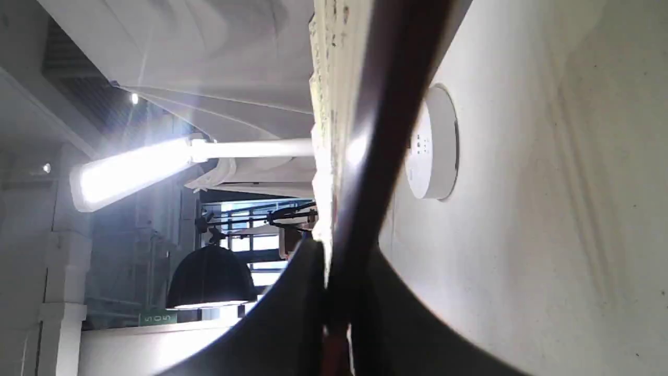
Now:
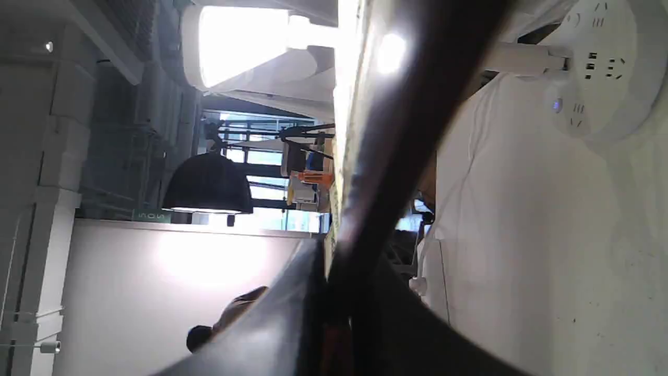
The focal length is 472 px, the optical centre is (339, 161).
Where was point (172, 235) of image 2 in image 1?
[176, 335]
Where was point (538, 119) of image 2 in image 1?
hidden
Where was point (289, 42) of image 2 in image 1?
[192, 157]
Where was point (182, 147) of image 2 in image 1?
[185, 243]
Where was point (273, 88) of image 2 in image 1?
[258, 176]
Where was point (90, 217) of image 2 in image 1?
[97, 328]
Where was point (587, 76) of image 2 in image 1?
[418, 152]
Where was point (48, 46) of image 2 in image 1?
[45, 167]
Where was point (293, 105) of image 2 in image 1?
[280, 188]
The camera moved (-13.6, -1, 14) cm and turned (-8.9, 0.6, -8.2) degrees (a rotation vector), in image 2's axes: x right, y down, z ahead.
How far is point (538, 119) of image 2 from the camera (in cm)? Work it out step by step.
Match in image 1: hidden, so can't triangulate
Depth ≈ 60.5 cm
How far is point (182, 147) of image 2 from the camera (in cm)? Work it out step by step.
Match in image 1: (185, 243)
Lens distortion: small
Corrected for the turn = (185, 243) rotated by (8.9, -0.6, 8.2) degrees = (176, 146)
Parallax in x = 176 - 182 = -6 px, too small to triangulate
Depth ≈ 619.1 cm
